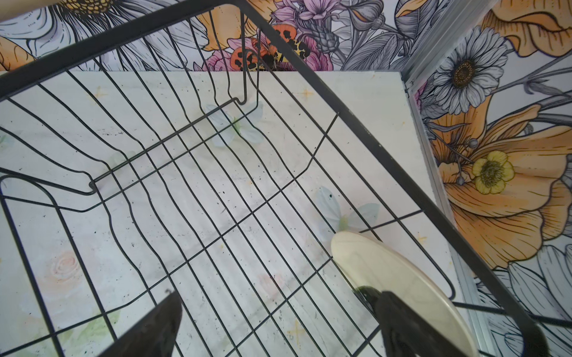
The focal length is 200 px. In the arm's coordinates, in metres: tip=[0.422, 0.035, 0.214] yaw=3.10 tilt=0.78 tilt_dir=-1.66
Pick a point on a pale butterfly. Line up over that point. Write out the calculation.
Pale butterfly: pixel (251, 134)
Spot straight below the gripper: (271, 273)
Gap right in the image ≈ -0.036 m
Gap up in the image ≈ 0.208 m
Image right, in the arm's axes = (cos(yaw), sin(yaw)) = (cos(3.10), sin(3.10)) = (-0.999, 0.042)
Image up, in the arm's axes = (-sin(yaw), cos(yaw)) = (-0.042, -0.999)
Move = gap right · image right + gap up · image up = -0.036 · (-0.999, 0.042) + 0.208 · (-0.042, -0.999) = (0.027, -0.209) m
Goal = tip + move = (0.422, 0.035) + (0.027, -0.209) = (0.449, -0.174) m
Length of the move = √(0.027² + (-0.209)²) = 0.211 m
Already lined up (within 0.02 m)? 0.211 ≥ 0.02, so no
